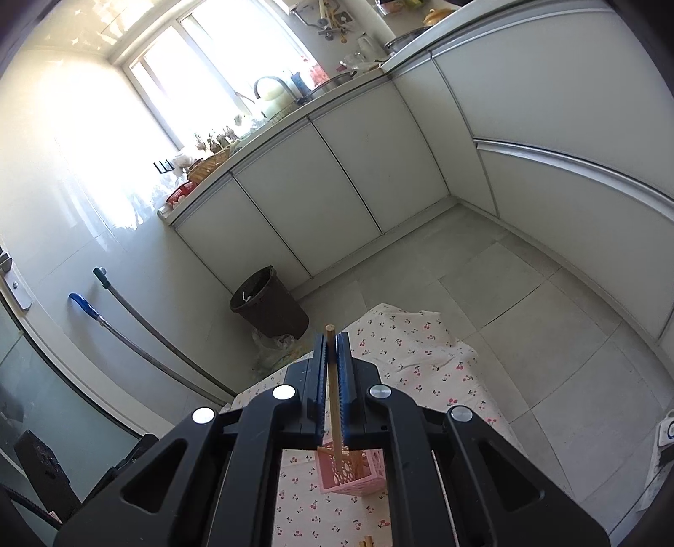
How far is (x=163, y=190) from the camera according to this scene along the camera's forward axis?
3.654 feet

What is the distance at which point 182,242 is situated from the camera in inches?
43.25

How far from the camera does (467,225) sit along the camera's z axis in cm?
103.5

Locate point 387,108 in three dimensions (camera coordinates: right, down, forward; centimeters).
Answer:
(23.2, -71.8, 91.0)

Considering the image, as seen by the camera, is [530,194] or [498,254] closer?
[530,194]

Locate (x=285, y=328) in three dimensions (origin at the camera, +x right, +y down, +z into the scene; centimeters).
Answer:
(-19.9, 21.3, 107.8)

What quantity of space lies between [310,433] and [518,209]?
87.8cm

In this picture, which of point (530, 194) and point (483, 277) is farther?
point (483, 277)

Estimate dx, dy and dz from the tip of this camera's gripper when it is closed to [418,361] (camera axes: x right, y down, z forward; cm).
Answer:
(14.8, 10.9, 29.1)

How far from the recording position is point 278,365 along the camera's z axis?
1019 mm

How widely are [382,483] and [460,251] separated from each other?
0.910 meters

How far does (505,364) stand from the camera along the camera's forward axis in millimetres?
535

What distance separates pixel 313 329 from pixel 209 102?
5.220 ft

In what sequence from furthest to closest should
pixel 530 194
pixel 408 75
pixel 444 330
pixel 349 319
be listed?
pixel 349 319 → pixel 408 75 → pixel 530 194 → pixel 444 330

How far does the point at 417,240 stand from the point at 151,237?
1204 millimetres

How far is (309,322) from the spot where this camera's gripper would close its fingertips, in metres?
1.077

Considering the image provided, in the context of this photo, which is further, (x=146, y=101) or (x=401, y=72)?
(x=146, y=101)

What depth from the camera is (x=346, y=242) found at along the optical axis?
1.219 metres

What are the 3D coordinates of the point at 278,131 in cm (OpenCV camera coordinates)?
(-21.7, -59.3, 91.6)

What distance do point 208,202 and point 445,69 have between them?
105.5 centimetres

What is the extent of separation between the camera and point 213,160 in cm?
104.6

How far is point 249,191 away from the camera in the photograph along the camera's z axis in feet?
3.404

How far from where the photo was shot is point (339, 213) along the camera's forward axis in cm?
114.0

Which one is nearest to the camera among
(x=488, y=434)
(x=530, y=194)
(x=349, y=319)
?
(x=488, y=434)

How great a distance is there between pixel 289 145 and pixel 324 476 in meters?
1.073

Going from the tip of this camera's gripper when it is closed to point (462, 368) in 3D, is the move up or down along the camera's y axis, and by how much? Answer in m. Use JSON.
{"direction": "down", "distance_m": 0.112}

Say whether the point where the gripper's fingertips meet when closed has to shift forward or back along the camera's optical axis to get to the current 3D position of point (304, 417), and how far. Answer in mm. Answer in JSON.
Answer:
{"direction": "back", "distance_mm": 61}
